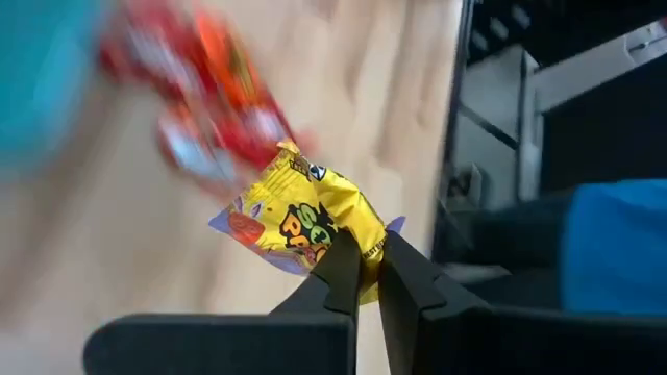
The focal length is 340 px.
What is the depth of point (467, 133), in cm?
183.2
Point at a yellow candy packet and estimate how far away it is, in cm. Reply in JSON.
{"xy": [286, 217], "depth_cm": 10.8}
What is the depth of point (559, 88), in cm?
234.2
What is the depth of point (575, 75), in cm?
236.5
